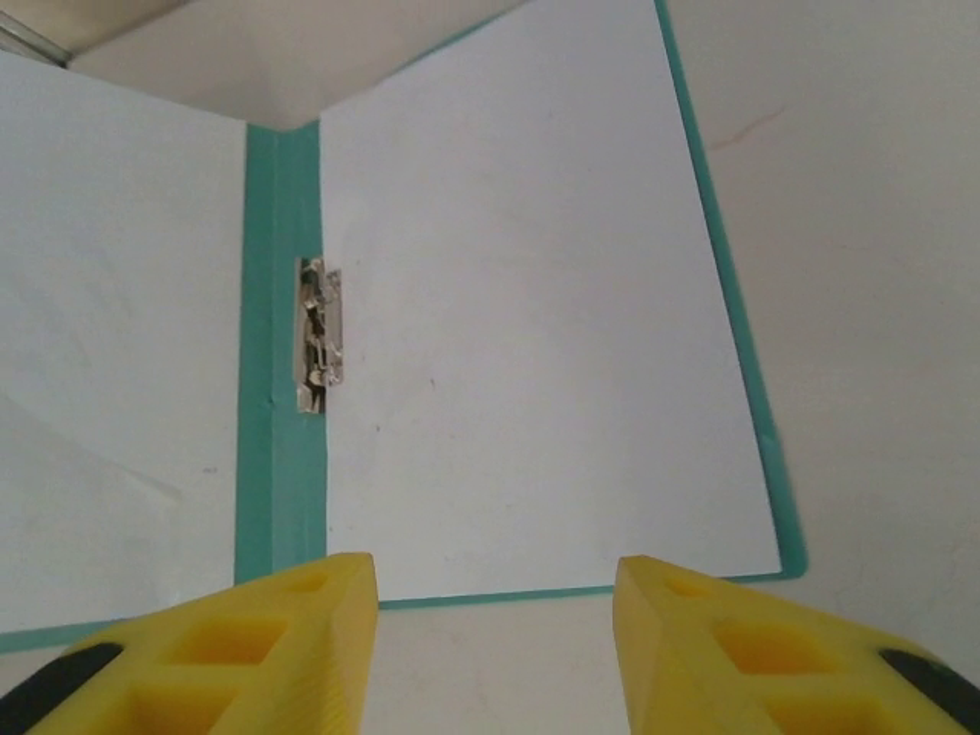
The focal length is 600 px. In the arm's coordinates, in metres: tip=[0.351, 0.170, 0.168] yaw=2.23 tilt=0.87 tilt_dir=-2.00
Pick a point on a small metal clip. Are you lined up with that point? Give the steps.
Small metal clip: at (313, 337)
Spot straight below the gripper: (693, 559)
Error right in the picture ≈ -0.202 m
Error up in the picture ≈ 0.118 m
Picture right, in the arm's axes = (cos(yaw), sin(yaw)) = (cos(2.23), sin(2.23)) = (-0.612, 0.790)
Picture up, in the arm's axes = (-sin(yaw), cos(yaw)) = (-0.790, -0.612)
Move = error right · picture right + error up · picture up = -0.202 · (-0.612, 0.790) + 0.118 · (-0.790, -0.612) = (0.030, -0.232) m
New position = tip + move = (0.351, 0.170) + (0.030, -0.232) = (0.381, -0.062) m
Length of the move = √(0.030² + (-0.232)²) = 0.234 m
Lined up (within 0.02 m)? 0.234 ≥ 0.02, so no
